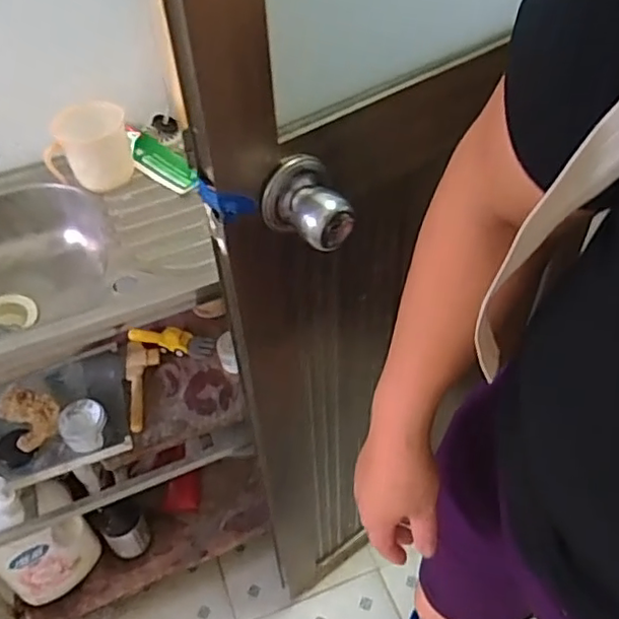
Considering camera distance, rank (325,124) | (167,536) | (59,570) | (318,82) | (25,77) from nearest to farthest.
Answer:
(325,124) < (318,82) < (25,77) < (59,570) < (167,536)

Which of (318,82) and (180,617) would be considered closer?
(318,82)

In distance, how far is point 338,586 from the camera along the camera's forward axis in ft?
3.843

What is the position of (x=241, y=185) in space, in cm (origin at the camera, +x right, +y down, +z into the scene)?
(-6.3, -11.4, 56.6)

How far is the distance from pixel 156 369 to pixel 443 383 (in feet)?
2.434

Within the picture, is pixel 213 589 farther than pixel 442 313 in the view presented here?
Yes

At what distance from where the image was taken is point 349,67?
0.664 m

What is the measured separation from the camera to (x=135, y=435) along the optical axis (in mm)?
976

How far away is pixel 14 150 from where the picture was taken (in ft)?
3.094

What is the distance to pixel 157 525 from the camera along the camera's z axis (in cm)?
115.6

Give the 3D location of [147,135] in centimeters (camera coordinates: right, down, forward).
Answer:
(-24.9, -26.8, 94.8)

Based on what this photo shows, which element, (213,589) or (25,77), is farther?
(213,589)

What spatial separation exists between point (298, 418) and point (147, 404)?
0.285m

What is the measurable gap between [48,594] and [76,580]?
4.7 centimetres

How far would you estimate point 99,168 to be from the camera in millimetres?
873

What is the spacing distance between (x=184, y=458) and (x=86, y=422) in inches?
6.35

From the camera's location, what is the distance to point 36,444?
95.3 centimetres

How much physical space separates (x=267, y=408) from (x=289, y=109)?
0.598 metres

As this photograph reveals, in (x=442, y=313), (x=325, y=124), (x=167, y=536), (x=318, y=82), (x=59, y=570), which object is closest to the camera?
(x=442, y=313)

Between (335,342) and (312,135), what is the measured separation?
1.202ft

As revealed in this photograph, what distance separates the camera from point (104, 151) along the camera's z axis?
0.861 m

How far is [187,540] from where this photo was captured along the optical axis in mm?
1120

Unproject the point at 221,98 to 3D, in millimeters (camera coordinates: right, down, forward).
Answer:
(-73, -174, 510)
